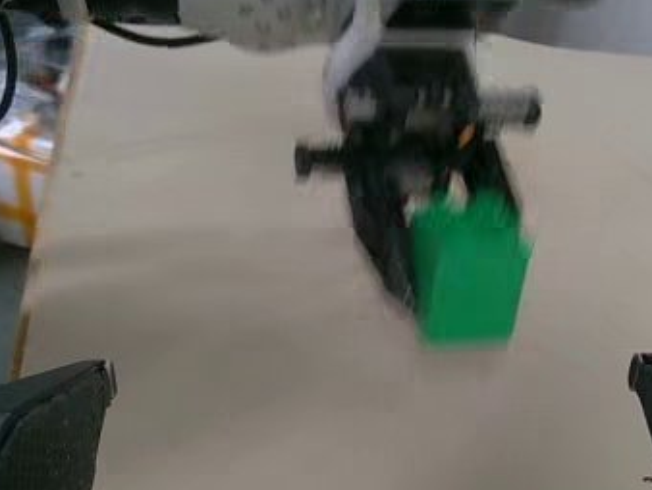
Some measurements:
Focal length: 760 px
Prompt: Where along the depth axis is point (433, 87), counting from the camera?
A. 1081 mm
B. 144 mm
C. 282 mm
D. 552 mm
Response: C. 282 mm

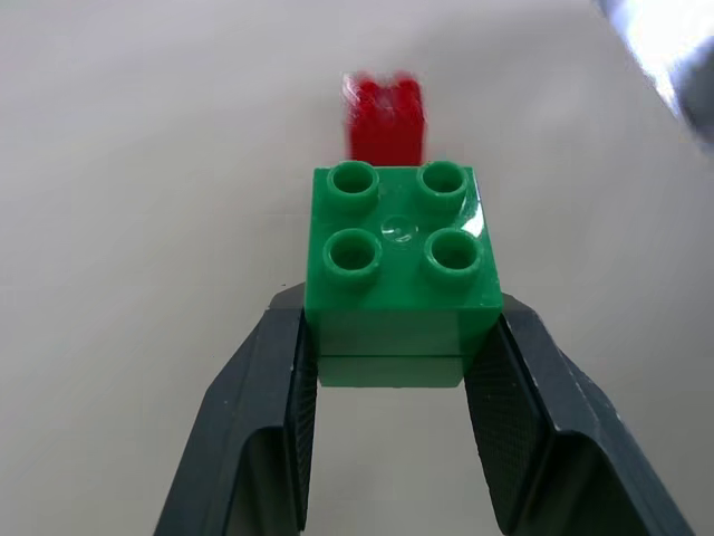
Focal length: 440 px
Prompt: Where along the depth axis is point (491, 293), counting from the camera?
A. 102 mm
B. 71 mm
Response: B. 71 mm

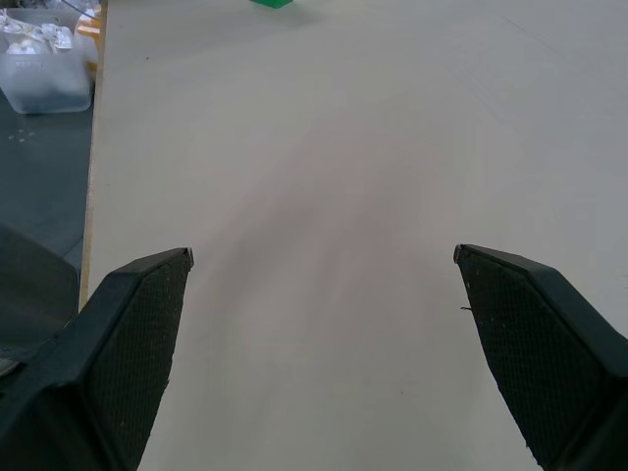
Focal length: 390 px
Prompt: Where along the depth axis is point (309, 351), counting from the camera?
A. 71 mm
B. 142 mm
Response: B. 142 mm

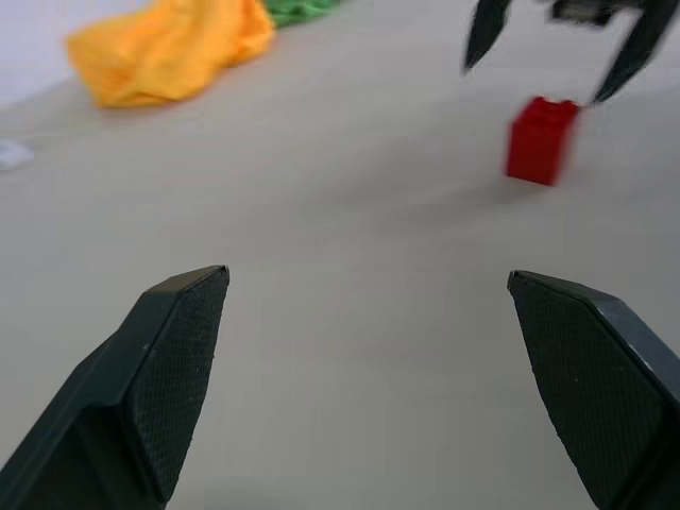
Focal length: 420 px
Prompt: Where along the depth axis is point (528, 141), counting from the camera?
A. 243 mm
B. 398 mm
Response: A. 243 mm

